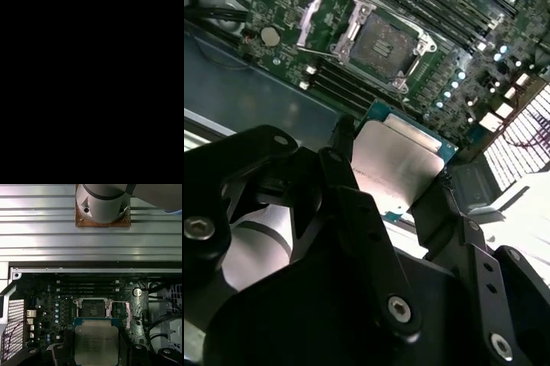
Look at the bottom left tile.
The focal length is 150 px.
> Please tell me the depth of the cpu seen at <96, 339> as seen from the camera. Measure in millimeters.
145 millimetres
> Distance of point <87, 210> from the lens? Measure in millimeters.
405 millimetres
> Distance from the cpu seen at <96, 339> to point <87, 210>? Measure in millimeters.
351 millimetres
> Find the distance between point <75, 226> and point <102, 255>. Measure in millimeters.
114 millimetres
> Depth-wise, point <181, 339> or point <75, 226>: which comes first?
Point <181, 339>
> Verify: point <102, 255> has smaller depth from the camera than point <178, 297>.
No
